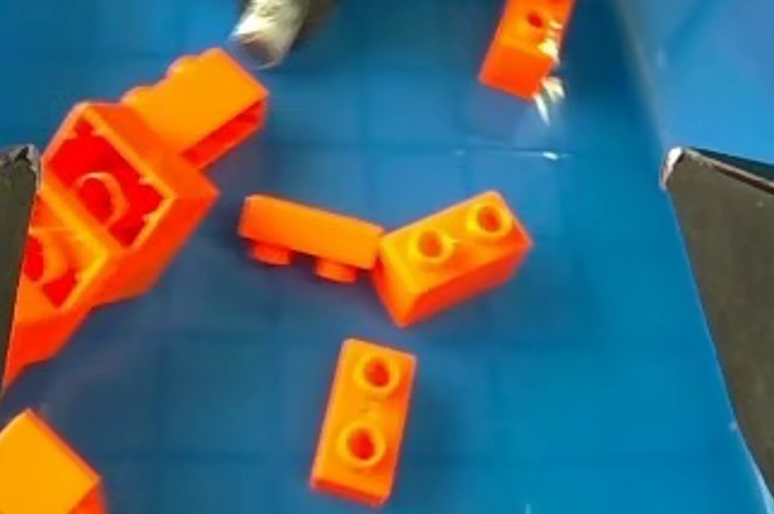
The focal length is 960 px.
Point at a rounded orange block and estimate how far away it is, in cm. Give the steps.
Position in the image: (469, 248)
Edge pixels: (377, 289), (520, 225)
Apparent size = √((520 - 377)² + (289 - 225)²) = 157 px
Real size ≈ 3.4 cm
Depth = focal length × real size / apparent size = 960 × 3.4 / 157 = 20.8 cm
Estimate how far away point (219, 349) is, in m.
0.202
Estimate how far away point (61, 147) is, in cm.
19.4
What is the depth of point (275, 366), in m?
0.201
